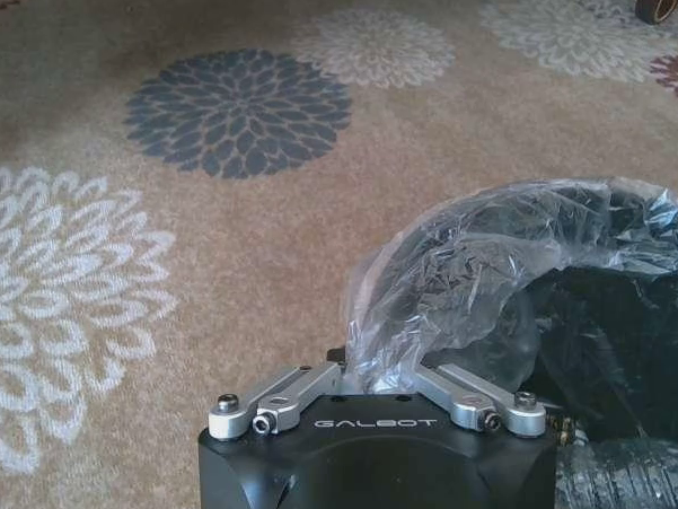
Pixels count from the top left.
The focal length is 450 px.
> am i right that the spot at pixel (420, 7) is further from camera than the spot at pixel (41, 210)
Yes
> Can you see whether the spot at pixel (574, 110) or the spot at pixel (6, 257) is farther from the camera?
spot at pixel (574, 110)
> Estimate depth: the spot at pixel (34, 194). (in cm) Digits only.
59.9
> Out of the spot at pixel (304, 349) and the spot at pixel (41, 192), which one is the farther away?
spot at pixel (41, 192)
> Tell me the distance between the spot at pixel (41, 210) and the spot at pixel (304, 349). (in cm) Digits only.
40.2
